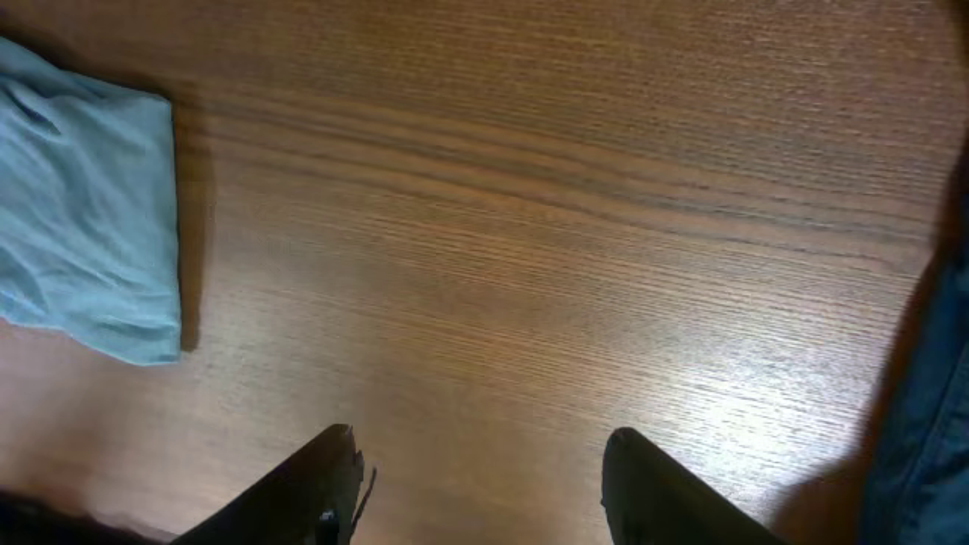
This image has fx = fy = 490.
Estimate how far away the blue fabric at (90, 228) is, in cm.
26.3
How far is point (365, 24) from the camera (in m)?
0.205
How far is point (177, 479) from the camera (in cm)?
34.7
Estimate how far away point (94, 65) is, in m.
0.240
